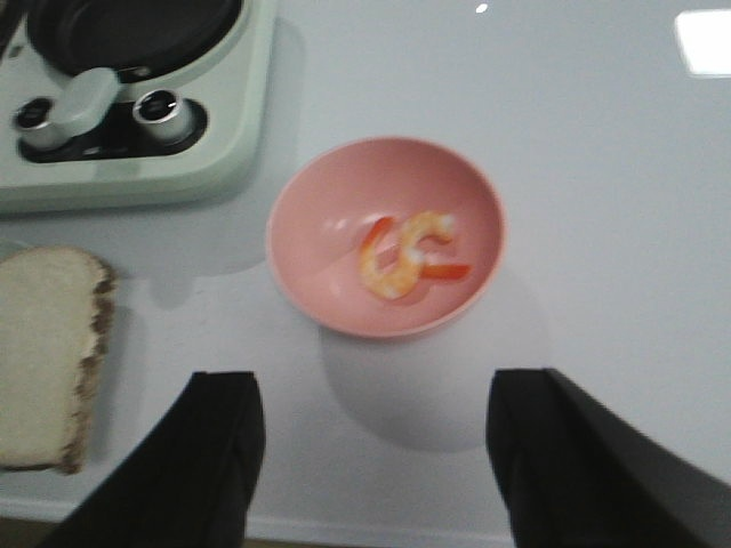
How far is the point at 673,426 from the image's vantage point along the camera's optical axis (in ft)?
0.97

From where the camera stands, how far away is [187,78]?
0.40m

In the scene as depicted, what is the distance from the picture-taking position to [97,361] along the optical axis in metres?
0.33

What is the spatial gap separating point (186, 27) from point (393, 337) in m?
0.28

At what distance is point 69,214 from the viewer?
429mm

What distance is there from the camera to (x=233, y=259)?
15.34 inches

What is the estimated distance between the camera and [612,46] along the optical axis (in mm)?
437

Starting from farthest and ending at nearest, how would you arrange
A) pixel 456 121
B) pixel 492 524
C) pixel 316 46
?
pixel 316 46, pixel 456 121, pixel 492 524

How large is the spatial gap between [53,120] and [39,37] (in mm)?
136

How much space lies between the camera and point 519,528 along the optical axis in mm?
95

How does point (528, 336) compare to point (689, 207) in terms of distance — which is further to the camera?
point (689, 207)

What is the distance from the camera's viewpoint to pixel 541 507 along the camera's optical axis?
0.270ft

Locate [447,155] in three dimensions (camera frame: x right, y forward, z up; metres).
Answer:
(0.051, 0.335, 0.062)

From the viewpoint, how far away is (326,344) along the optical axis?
1.146 ft

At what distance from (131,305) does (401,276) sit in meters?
0.19

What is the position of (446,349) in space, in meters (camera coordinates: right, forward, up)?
(0.050, 0.336, -0.053)

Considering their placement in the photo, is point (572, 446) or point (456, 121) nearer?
point (572, 446)

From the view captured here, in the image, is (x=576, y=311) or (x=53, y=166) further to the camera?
(x=53, y=166)

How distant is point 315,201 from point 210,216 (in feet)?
0.34

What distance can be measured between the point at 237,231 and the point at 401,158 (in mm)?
132

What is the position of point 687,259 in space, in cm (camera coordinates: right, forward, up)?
(19.5, 34.0, 0.1)

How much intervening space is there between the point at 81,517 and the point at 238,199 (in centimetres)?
34.7

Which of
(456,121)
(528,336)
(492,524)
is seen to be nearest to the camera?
(492,524)
